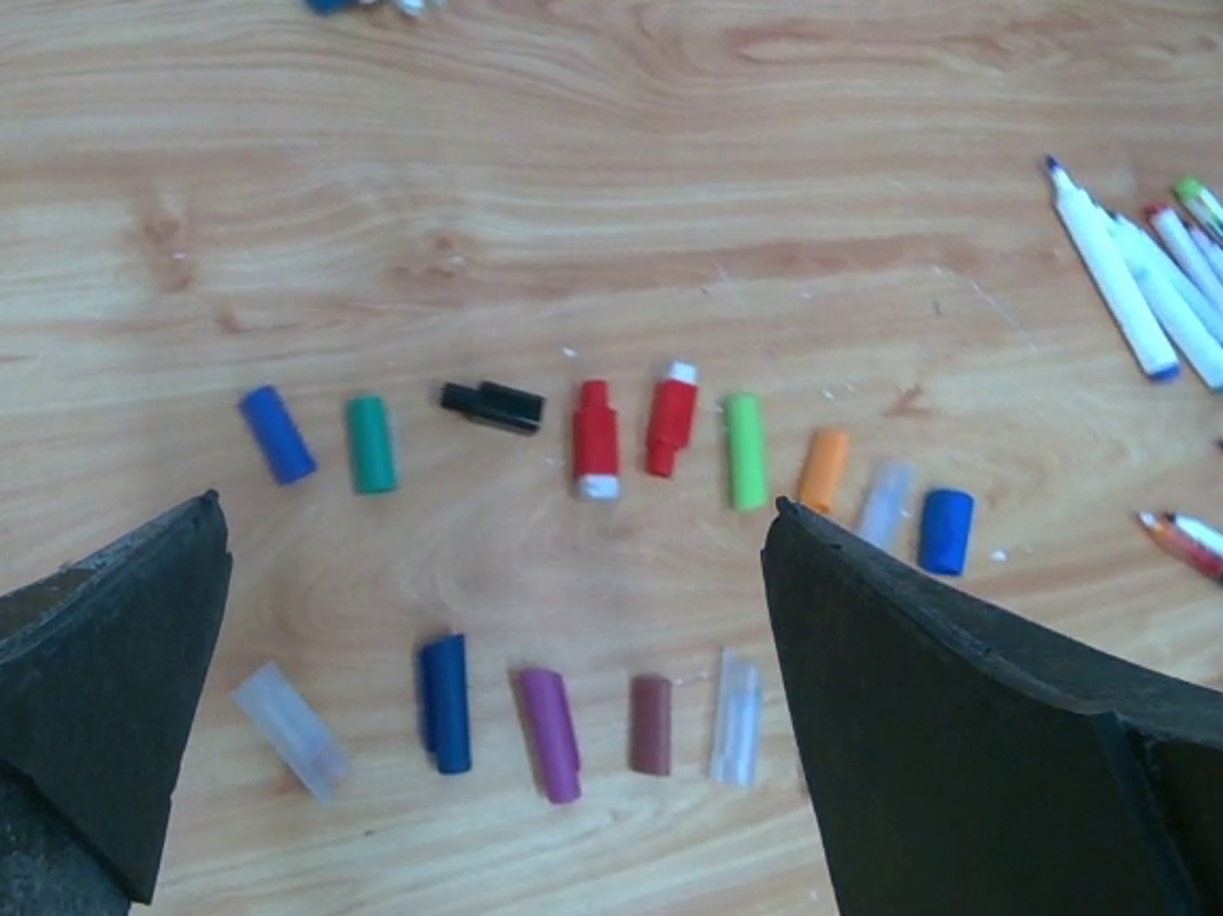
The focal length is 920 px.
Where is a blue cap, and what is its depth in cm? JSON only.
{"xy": [261, 405], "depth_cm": 28.4}
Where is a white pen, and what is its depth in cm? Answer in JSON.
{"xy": [1083, 218], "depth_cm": 40.6}
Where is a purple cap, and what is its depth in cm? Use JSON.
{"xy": [544, 682], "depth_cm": 29.2}
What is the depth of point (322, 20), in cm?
32.5
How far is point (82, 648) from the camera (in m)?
0.095
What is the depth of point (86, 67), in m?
0.298
